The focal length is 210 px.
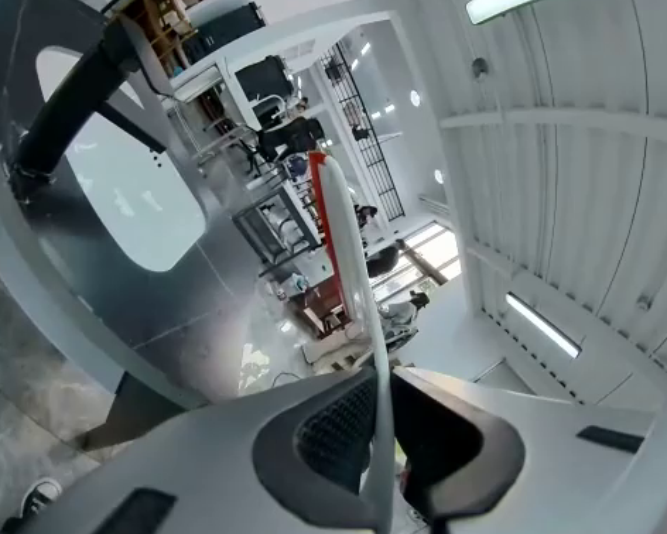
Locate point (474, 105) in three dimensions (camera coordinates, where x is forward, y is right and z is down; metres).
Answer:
(1.554, 1.362, -1.695)

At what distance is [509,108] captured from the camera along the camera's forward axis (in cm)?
115.6

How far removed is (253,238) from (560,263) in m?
3.277

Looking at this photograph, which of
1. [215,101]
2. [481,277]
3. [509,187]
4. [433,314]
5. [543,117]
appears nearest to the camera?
[543,117]

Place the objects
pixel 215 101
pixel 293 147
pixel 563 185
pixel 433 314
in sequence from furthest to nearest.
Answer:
pixel 433 314 → pixel 293 147 → pixel 215 101 → pixel 563 185

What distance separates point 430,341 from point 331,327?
2.173 meters

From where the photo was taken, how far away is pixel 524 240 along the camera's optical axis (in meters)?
1.801

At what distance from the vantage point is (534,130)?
107.2 centimetres

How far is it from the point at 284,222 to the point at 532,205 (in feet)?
8.409

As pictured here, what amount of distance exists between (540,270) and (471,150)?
1658 mm

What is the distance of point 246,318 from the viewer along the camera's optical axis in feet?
1.450

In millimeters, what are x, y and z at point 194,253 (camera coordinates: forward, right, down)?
(387, -265, -24)

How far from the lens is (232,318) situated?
0.400m

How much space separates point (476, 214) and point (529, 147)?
1.359m

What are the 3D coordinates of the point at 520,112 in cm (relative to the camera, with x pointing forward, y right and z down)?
(102.2, 138.5, -123.1)

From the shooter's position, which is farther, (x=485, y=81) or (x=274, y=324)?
(x=274, y=324)

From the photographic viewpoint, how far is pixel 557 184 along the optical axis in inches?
43.45

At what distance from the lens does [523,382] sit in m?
2.451

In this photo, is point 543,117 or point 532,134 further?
point 532,134

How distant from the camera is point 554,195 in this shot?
1.184 m

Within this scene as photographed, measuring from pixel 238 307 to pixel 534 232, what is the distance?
2.584 meters

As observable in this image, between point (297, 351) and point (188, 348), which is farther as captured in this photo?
point (297, 351)

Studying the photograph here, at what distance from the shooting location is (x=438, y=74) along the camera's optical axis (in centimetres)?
170.2
